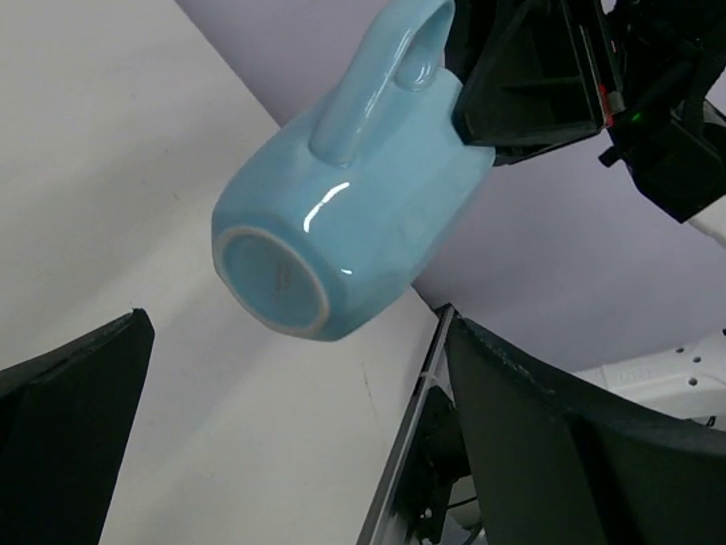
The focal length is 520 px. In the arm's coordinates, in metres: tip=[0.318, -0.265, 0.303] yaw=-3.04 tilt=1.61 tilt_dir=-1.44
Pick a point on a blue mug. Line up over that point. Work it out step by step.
Blue mug: at (341, 208)
Going straight down, the gripper lands at: (1, 538)
Offset right in the image ≈ 0.002 m
Offset up in the image ≈ 0.036 m
Image right, in the arm's axes = (cos(yaw), sin(yaw)) = (cos(-3.04), sin(-3.04)) = (-0.995, -0.101)
Image up, in the arm's axes = (-sin(yaw), cos(yaw)) = (0.101, -0.995)
Move = offset right · image right + offset up · image up = 0.002 · (-0.995, -0.101) + 0.036 · (0.101, -0.995) = (0.002, -0.036) m
New position = tip + move = (0.318, -0.265) + (0.002, -0.036) = (0.320, -0.301) m
Length of the move = √(0.002² + (-0.036)²) = 0.036 m
Already lined up (within 0.02 m)? 0.036 ≥ 0.02, so no
